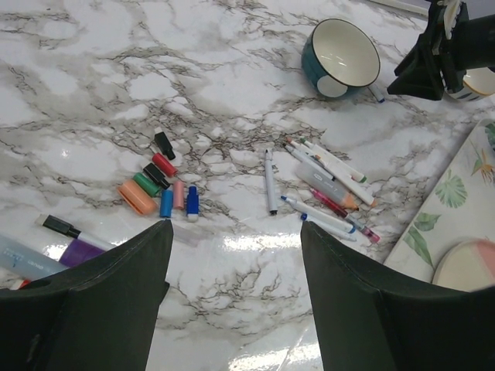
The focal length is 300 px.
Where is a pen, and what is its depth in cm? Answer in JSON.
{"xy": [332, 205], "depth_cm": 40.8}
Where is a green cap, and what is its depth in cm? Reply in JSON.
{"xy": [143, 182], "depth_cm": 33.2}
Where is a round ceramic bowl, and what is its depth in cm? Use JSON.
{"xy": [339, 59], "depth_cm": 48.2}
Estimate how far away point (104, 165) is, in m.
0.335
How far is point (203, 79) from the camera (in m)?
0.408
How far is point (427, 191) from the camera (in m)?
0.482
